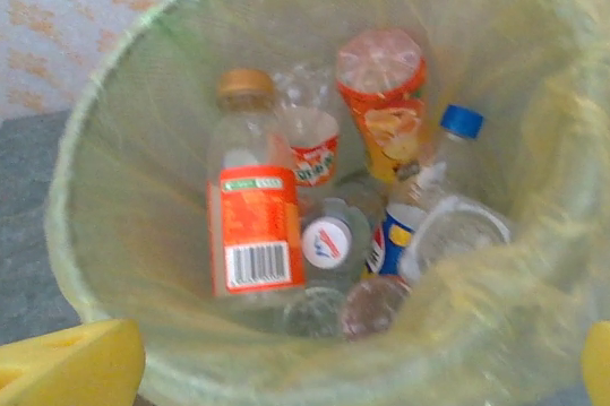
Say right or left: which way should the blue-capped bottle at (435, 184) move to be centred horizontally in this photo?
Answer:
left
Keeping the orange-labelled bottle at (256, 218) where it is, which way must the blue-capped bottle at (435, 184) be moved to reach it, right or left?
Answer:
left
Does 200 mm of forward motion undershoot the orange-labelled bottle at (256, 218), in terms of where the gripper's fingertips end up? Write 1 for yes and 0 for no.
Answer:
0
